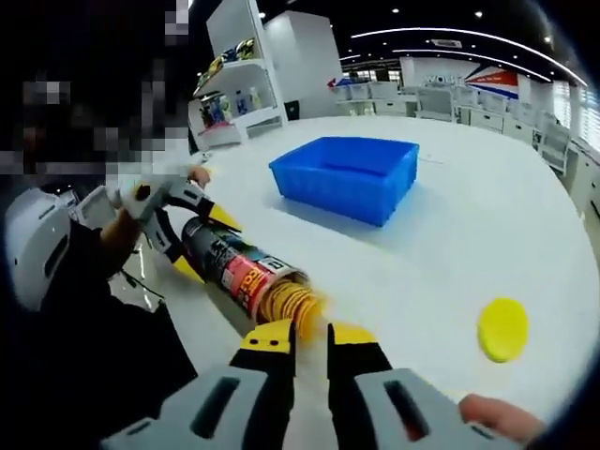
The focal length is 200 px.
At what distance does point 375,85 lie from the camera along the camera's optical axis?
6.479ft

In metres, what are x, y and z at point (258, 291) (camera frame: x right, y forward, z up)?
(-0.040, 0.144, -0.051)

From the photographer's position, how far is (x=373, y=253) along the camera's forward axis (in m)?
0.231

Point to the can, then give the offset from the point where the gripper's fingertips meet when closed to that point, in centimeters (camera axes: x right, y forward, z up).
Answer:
(230, 266), offset (-8.5, 4.2, 1.8)

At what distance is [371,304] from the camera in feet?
0.593

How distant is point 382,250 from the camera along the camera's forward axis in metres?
0.230

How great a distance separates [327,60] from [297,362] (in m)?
3.553

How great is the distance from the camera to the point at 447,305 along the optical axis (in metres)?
0.152

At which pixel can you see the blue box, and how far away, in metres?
[348, 175], 0.243 metres

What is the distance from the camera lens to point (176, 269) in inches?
11.48

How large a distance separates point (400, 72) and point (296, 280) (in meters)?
6.197

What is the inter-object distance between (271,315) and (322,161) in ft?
1.234

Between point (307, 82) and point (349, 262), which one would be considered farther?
point (307, 82)

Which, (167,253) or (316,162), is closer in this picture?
(167,253)

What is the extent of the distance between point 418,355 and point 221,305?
0.742ft

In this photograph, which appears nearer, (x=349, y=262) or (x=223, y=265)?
(x=223, y=265)

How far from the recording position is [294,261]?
0.252 meters

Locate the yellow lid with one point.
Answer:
(502, 327)

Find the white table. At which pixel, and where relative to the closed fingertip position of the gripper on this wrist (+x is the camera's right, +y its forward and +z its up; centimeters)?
[441, 253], offset (14.8, 7.3, 2.2)

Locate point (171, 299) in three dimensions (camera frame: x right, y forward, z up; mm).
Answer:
(-217, 238, -116)

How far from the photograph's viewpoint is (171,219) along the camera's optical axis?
47.2 cm
